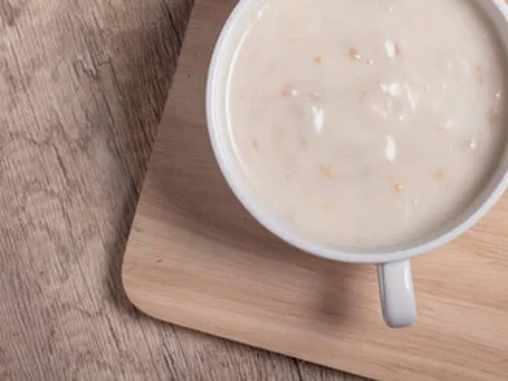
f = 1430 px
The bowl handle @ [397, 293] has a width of 1.2 cm.
